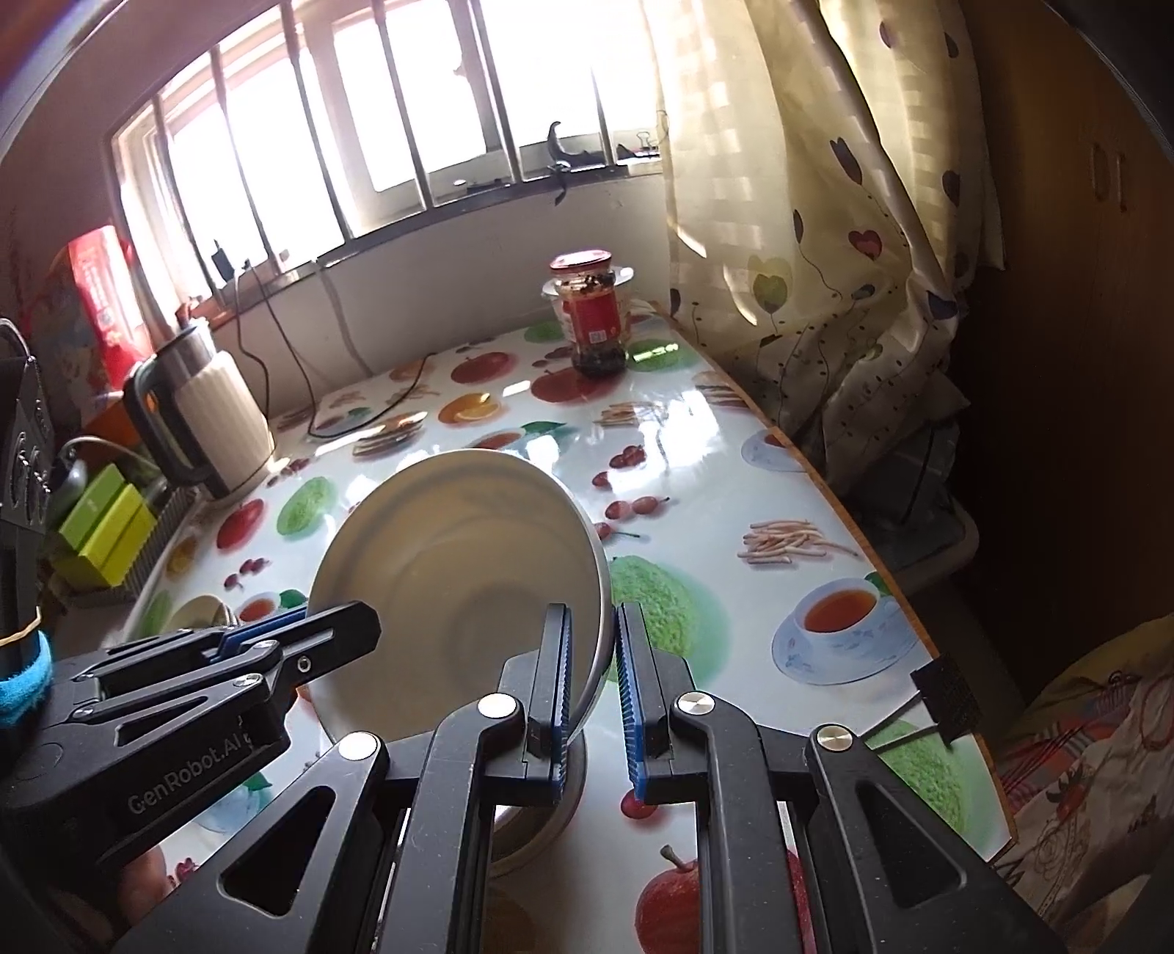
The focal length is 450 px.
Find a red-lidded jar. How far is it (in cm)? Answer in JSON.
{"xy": [585, 279], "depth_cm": 41.9}
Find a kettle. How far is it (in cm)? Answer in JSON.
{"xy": [213, 439], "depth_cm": 42.8}
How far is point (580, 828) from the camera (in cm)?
18.1
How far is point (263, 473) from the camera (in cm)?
50.1
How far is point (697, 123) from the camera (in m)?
0.405
